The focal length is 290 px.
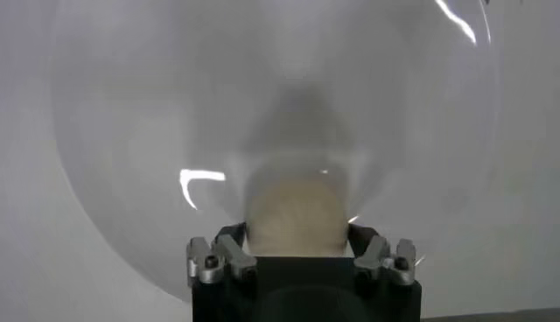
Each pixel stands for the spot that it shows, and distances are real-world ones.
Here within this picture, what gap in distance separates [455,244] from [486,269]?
0.045m

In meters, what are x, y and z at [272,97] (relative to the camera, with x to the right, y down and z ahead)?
(-0.008, -0.052, 0.226)

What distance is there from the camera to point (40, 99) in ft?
0.710

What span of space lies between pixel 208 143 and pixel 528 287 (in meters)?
0.333

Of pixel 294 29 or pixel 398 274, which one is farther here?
pixel 294 29

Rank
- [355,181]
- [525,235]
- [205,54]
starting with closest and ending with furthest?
[205,54] → [355,181] → [525,235]

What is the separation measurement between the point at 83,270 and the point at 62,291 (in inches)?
1.01

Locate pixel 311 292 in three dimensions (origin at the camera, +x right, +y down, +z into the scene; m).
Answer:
(0.013, 0.060, 0.134)

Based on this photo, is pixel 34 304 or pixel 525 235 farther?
pixel 525 235

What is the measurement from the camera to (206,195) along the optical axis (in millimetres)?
235

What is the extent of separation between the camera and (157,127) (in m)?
0.221

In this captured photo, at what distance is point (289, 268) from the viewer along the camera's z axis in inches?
6.17

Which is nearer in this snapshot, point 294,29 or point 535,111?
point 294,29

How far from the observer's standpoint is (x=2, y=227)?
0.749 ft

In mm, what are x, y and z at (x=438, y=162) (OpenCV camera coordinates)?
(132, -2, 246)

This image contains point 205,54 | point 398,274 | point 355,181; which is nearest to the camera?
point 398,274

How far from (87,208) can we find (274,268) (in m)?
0.155

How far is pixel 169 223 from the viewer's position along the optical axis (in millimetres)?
234

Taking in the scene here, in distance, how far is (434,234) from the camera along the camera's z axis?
0.848 feet

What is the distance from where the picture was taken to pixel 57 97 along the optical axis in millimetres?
198

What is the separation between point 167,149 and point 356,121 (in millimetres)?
152

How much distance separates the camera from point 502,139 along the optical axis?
10.01 inches

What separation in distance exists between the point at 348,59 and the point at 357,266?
155mm
